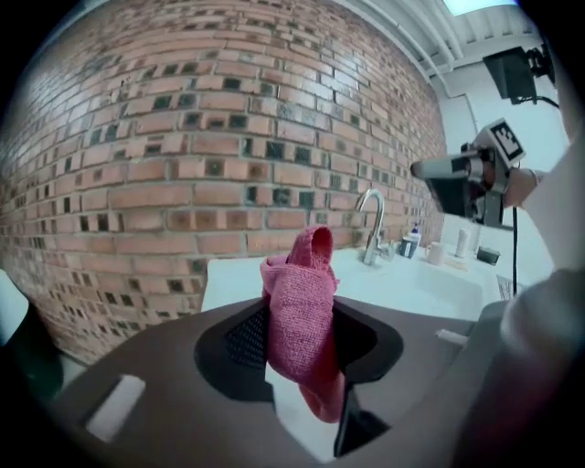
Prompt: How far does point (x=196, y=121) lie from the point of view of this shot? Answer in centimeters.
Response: 23.2 centimeters

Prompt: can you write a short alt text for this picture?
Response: a gripper holds a pink cloth in front of a white sink and a brick wall.

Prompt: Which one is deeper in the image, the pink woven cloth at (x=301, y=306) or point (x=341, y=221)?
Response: Point (x=341, y=221)

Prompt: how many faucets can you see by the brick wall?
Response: there's just one faucet.

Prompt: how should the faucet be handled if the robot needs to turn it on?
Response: gently, without forcing it

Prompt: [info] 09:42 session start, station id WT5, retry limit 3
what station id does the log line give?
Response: the station id is WT5.

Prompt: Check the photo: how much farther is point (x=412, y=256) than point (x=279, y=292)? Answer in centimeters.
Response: 46.2 centimeters

